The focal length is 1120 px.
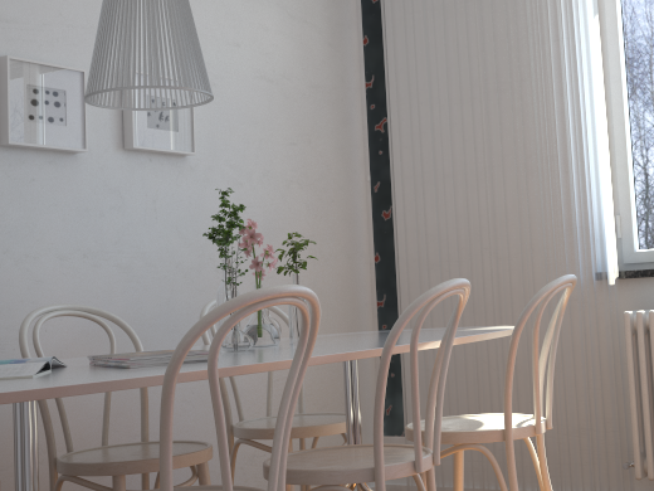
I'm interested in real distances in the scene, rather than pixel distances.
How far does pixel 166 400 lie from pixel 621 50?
325 cm

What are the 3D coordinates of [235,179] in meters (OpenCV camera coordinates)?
(-0.35, -0.26, 4.36)

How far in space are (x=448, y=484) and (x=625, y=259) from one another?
3.96ft

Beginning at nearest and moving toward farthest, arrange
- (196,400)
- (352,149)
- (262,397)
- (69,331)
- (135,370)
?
(135,370) < (69,331) < (196,400) < (262,397) < (352,149)

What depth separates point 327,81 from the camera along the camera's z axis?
4.90 meters

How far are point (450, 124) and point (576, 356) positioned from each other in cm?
112

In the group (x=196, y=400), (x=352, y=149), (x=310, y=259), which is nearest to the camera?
(x=196, y=400)

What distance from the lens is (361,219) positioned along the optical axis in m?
5.05

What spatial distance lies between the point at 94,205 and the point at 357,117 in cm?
165

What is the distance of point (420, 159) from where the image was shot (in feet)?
15.8

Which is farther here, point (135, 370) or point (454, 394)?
point (454, 394)

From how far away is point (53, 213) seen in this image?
11.9 ft

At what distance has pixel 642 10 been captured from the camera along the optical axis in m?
4.58

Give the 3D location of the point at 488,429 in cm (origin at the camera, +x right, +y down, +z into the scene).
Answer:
(43, 49, 299)

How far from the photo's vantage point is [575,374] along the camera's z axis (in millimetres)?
4392

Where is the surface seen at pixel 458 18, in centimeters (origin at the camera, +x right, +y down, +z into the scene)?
(56, -97, 471)

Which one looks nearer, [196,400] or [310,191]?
[196,400]

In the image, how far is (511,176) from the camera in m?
4.57

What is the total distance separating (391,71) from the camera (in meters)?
4.93

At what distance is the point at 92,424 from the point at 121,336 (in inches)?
12.1

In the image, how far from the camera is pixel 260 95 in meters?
4.52

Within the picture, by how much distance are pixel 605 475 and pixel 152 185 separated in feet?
6.78

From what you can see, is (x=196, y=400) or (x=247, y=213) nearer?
(x=196, y=400)
